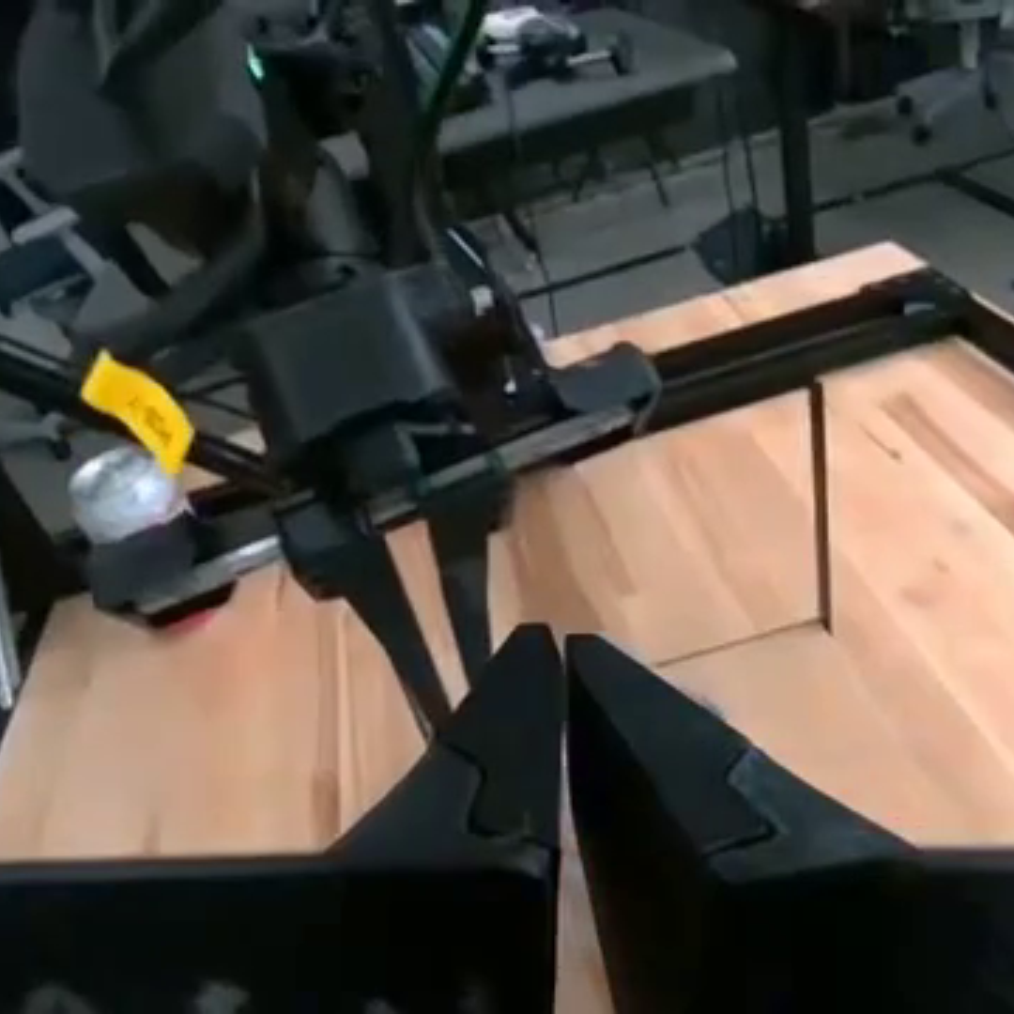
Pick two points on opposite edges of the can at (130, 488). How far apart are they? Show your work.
True size ≈ 6.1 cm
Opposite edges: (74, 511), (168, 473)
Size in the image = √((168 - 74)² + (511 - 473)²) = 101 px
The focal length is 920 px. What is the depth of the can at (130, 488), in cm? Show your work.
Depth = focal length × true size / size in the image = 920 × 6.1 / 101 = 55.6 cm
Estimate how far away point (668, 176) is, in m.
3.50
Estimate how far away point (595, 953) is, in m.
0.34
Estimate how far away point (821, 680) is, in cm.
41.6
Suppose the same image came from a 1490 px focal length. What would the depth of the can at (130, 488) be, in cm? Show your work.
Depth = focal length × true size / size in the image = 1490 × 6.1 / 101 = 90.0 cm
